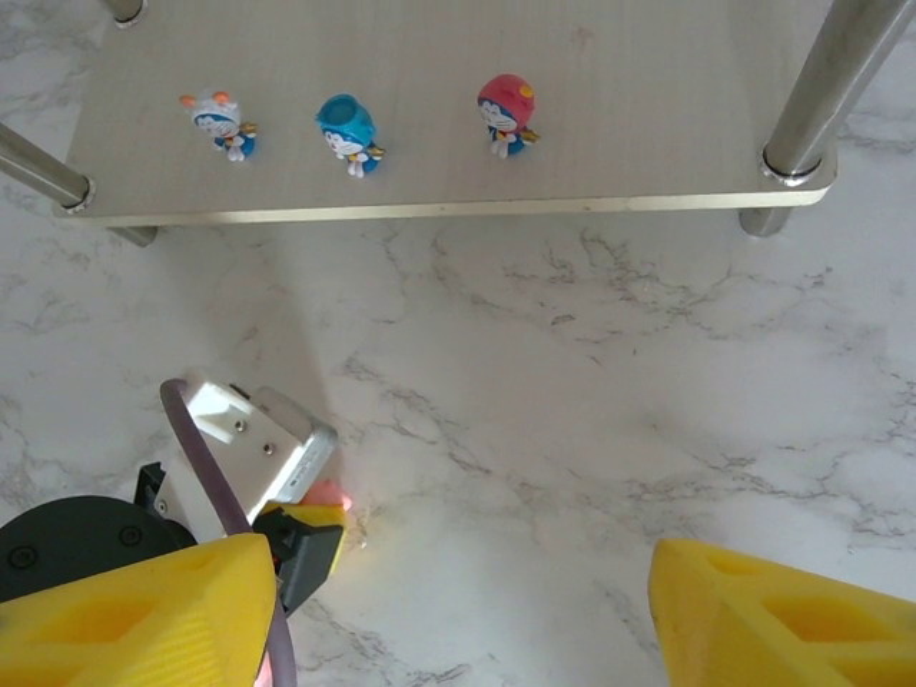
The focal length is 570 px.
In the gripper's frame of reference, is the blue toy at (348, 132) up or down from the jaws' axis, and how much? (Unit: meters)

Up 0.051 m

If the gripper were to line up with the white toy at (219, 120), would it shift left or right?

Left

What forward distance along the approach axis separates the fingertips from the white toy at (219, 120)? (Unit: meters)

0.296 m

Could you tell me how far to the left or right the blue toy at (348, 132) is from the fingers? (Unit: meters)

Left 0.063 m

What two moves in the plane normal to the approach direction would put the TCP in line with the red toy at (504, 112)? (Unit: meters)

Right 0.021 m, then up 0.062 m

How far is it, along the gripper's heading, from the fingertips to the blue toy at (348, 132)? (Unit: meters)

0.259 m

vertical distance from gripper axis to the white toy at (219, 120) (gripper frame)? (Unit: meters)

Up 0.056 m

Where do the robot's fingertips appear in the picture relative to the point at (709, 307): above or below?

Below

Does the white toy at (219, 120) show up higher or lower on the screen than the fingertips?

Higher

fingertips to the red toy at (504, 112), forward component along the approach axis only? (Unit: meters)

0.246 m

